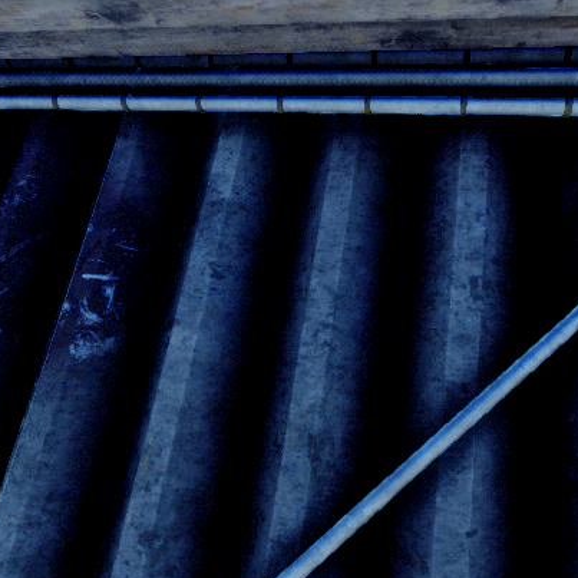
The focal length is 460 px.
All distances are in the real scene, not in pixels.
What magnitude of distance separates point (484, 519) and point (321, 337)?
737 mm

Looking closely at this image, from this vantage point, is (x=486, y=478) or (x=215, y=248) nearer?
(x=486, y=478)

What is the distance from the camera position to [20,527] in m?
1.87

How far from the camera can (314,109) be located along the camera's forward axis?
1.70 meters

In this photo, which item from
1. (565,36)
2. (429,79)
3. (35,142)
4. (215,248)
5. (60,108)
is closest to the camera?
(565,36)

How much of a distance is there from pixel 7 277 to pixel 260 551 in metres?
1.53

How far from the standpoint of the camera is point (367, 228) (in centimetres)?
173

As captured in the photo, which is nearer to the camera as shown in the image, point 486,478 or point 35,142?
point 486,478

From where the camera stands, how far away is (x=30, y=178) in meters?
2.23

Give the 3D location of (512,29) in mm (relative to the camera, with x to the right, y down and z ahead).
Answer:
(725, -843, 1306)

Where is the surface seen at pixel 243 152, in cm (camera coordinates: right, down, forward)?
(-18, -58, 191)

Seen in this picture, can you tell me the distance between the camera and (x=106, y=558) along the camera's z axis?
182 cm

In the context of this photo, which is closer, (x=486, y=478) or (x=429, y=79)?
(x=486, y=478)

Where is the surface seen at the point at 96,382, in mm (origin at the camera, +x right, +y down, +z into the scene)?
(-724, 340, 1978)

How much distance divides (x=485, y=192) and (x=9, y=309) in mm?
2022

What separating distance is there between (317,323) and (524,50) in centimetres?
123

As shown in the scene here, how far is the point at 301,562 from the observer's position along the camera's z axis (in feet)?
4.77

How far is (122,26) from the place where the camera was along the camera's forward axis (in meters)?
1.69

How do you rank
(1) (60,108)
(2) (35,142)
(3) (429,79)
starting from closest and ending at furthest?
1. (3) (429,79)
2. (1) (60,108)
3. (2) (35,142)

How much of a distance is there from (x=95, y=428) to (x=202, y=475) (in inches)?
19.3

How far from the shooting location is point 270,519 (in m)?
1.59

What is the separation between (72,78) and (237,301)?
1269 mm

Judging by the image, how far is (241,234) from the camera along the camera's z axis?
1885 mm
